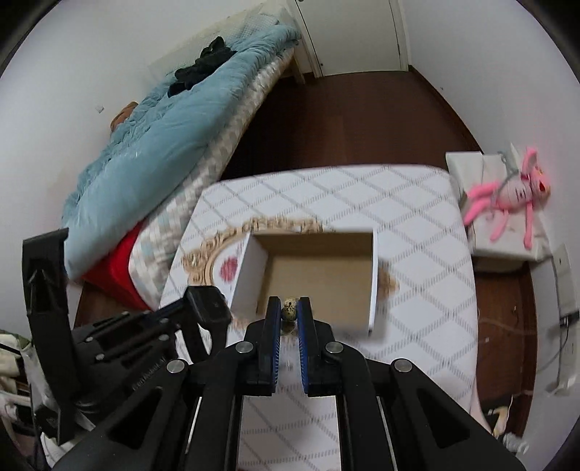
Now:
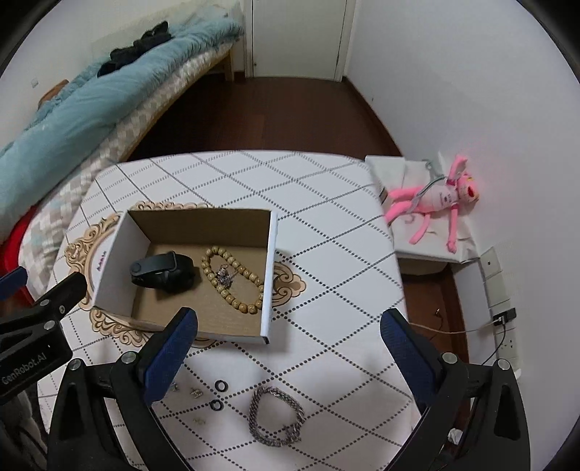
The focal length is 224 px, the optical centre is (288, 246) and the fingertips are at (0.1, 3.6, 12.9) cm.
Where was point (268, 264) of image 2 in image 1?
[373, 274]
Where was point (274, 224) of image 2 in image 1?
[376, 241]
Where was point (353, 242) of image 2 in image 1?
[438, 249]
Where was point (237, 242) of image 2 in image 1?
[344, 253]
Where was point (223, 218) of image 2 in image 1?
[334, 237]
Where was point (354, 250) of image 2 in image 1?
[438, 256]
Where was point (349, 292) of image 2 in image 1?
[434, 292]
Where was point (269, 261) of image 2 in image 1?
[374, 272]
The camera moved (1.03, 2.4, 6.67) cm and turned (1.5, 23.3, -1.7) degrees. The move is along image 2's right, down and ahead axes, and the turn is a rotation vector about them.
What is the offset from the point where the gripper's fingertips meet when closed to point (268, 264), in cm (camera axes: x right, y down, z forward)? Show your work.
Same point in image 1: (373, 274)
Lens distortion: too large to triangulate
Depth ~ 18.6 cm
Right of the camera = (x - centre x) * depth / focal length = (268 - 288) * 18.6 / 224 = -1.7 cm
Down from the camera = (y - centre y) * depth / focal length = (264 - 246) * 18.6 / 224 = 1.5 cm
From the fingertips = (right, down, depth) - fingertips = (-1.7, 1.5, 18.6) - (0.1, 3.6, 12.9) = (-1.8, -2.1, 5.7) cm
Would the fingertips close on that exact spot? no
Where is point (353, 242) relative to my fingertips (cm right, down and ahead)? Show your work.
Same point in image 1: (438, 249)
Lens distortion: too large to triangulate
Depth ~ 28.5 cm
Right of the camera ~ 8.6 cm
Down from the camera ~ -0.5 cm
From the fingertips = (right, down, depth) - fingertips = (8.6, -0.5, 28.5) - (0.1, 3.6, 12.9) = (8.5, -4.1, 15.6) cm
Would the fingertips close on that exact spot? no
